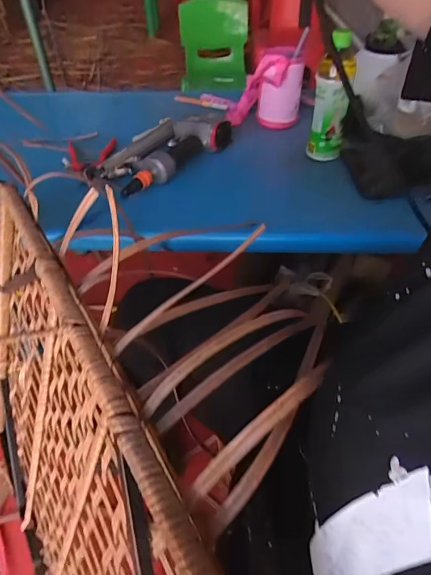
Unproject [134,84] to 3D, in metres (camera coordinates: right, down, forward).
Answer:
(-0.523, -1.317, 2.481)

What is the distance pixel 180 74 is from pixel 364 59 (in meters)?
2.086

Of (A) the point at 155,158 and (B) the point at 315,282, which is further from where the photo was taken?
(B) the point at 315,282

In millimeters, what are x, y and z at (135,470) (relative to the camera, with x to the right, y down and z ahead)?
(-61, 140, 293)

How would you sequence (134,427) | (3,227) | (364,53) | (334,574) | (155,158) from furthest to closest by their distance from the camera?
1. (364,53)
2. (155,158)
3. (3,227)
4. (134,427)
5. (334,574)

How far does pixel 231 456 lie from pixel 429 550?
0.135 meters

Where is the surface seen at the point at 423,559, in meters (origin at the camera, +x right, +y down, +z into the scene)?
(0.087, 0.114, 0.160)

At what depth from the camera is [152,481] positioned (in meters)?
0.285

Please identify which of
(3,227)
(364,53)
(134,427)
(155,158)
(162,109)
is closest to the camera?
(134,427)

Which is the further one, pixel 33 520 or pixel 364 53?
pixel 364 53

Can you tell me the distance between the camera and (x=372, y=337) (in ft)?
0.741

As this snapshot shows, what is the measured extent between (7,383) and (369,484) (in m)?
0.784

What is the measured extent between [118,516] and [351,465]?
29.3 cm

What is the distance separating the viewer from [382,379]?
0.680 ft

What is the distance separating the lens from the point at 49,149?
80.0 cm

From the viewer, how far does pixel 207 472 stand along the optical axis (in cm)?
27.5

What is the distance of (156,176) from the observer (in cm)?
68.9

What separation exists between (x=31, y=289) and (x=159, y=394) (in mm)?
319

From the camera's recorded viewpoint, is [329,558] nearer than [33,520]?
Yes

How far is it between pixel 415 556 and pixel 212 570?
140mm

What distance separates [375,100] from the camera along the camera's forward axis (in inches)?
33.03

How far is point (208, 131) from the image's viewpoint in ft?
2.511

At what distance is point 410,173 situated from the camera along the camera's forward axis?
637 millimetres
